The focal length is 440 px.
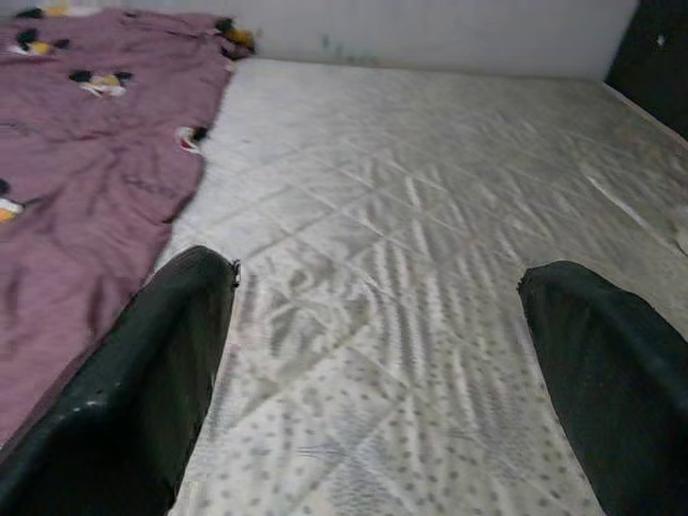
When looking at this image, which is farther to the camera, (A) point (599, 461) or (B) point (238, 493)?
(B) point (238, 493)

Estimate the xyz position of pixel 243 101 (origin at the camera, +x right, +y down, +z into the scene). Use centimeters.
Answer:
(-22.9, -35.7, 101.6)

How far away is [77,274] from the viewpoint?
1.742ft

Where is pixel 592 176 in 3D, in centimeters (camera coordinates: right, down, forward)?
(50.8, -15.9, 88.5)

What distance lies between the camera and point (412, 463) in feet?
1.37

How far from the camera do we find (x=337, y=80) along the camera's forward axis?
1.17m

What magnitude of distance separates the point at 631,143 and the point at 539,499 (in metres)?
0.93

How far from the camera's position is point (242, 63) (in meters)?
1.20

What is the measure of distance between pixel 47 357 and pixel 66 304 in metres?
0.07

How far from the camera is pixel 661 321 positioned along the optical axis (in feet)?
0.23

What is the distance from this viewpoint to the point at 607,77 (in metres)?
1.30

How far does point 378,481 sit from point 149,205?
1.657ft

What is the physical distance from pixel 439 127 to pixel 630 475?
1.00 m

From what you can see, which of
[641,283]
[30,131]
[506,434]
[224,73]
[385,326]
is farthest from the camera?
[224,73]

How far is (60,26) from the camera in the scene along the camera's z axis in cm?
110.4

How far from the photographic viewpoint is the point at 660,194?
85.4 centimetres

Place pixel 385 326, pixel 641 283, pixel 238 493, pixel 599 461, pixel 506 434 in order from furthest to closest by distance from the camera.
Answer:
pixel 641 283 > pixel 385 326 > pixel 506 434 > pixel 238 493 > pixel 599 461

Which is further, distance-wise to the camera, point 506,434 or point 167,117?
point 167,117

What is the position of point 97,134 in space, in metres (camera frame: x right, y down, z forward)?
(-0.454, -0.224, 0.813)

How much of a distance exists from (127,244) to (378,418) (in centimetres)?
40.1

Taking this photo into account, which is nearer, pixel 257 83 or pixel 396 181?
pixel 396 181

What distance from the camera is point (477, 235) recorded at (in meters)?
0.70

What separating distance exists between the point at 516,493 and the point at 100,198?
66.5 centimetres
